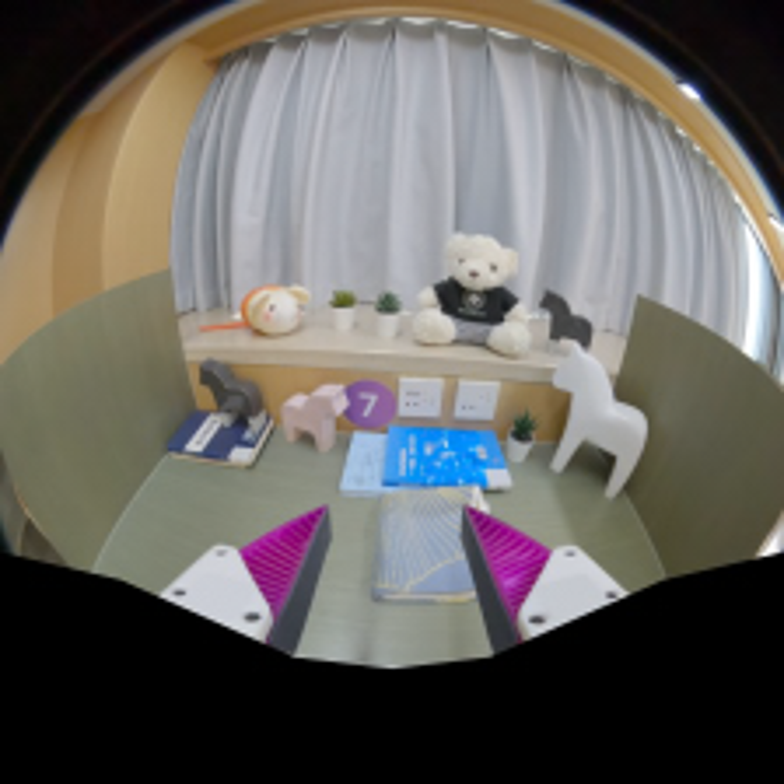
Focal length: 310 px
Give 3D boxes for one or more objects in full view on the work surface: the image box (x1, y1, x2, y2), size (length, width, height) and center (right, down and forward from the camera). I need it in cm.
- grey patterned notebook: [371, 486, 486, 602]; [20.9, 16.7, 2.4]; [6.0, 23.1, 42.4] cm

